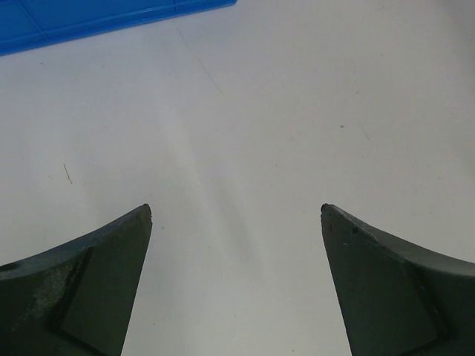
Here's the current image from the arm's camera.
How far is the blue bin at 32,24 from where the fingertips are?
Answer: 0.350 meters.
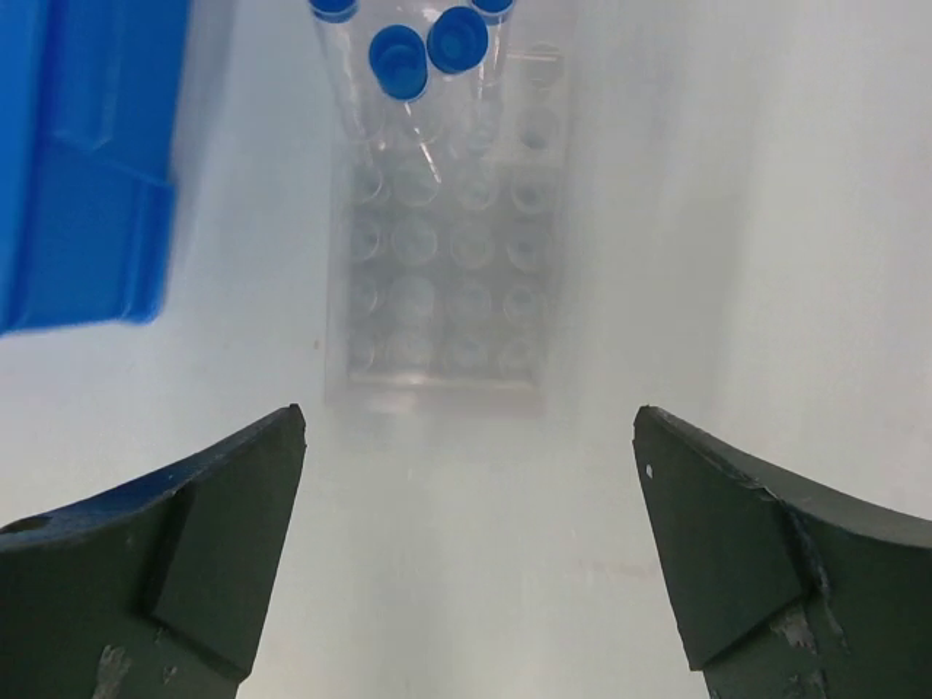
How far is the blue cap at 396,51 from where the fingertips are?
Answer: 0.093 meters.
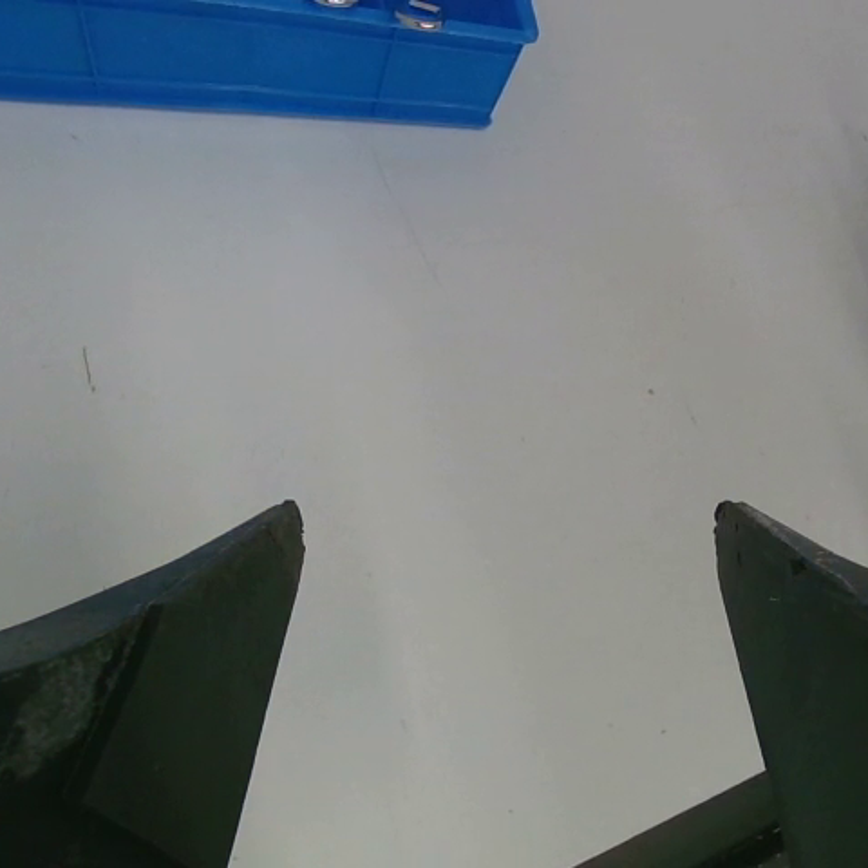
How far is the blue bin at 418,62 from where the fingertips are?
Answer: 0.387 meters.
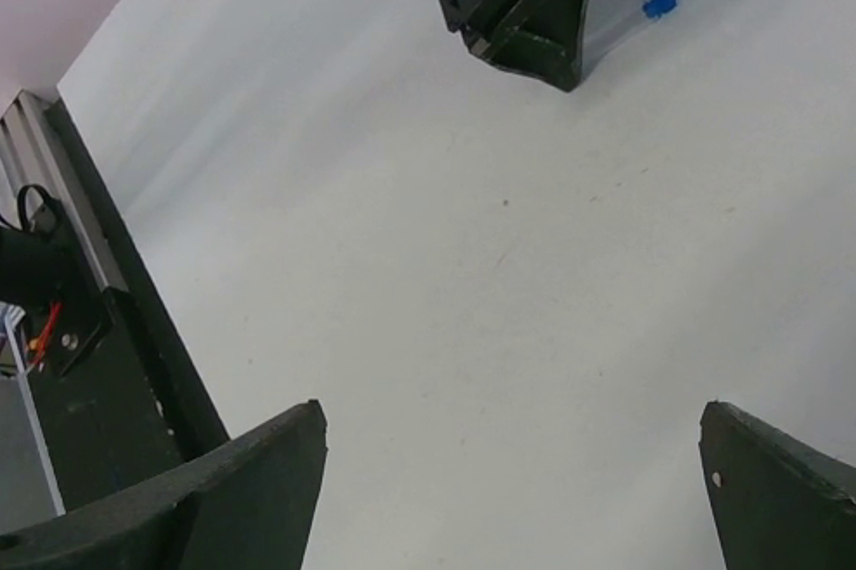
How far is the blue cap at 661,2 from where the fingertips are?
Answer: 0.329 meters.
